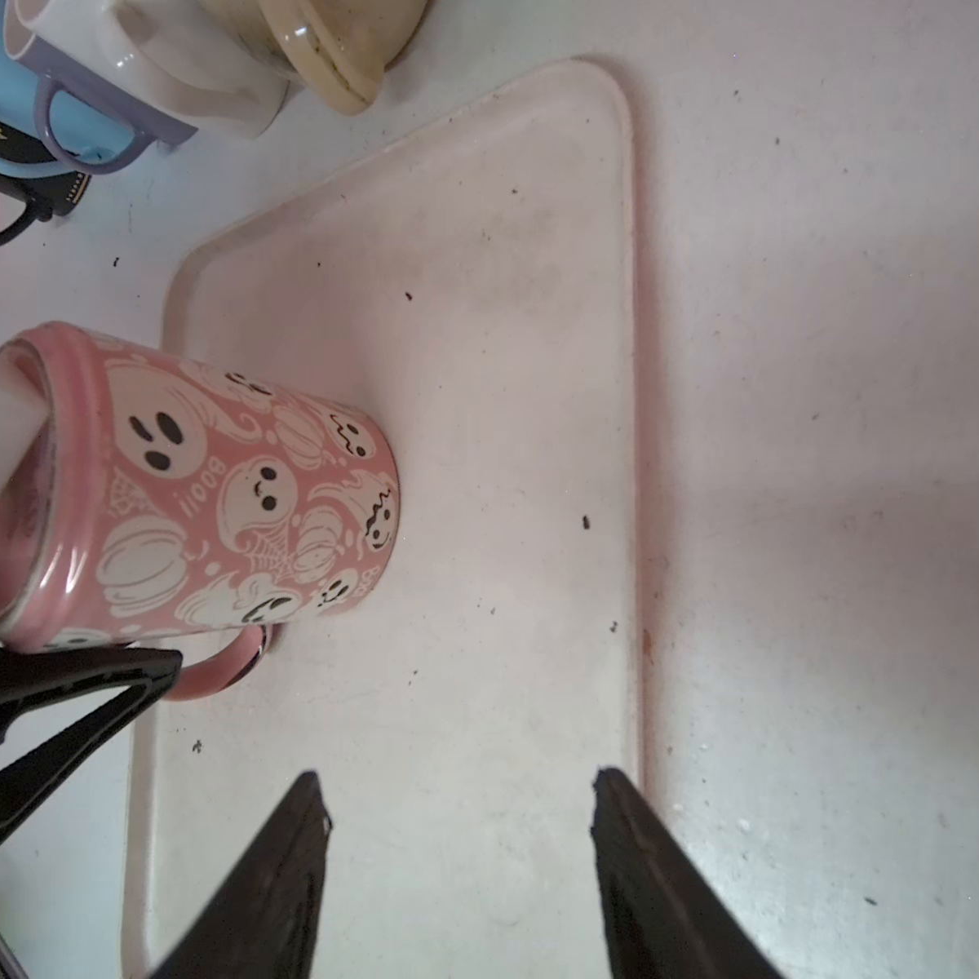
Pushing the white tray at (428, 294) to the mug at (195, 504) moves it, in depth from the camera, closer
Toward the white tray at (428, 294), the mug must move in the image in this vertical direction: up.
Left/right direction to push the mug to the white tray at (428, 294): right.
